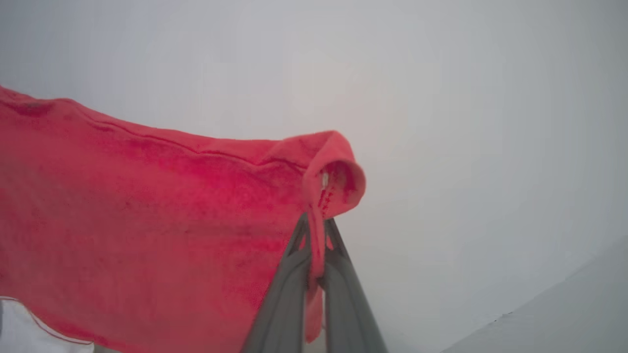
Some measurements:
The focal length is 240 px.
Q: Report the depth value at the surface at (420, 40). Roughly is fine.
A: About 36 centimeters.
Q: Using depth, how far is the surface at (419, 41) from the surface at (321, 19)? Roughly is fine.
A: About 15 centimeters.
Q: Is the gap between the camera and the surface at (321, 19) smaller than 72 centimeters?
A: Yep.
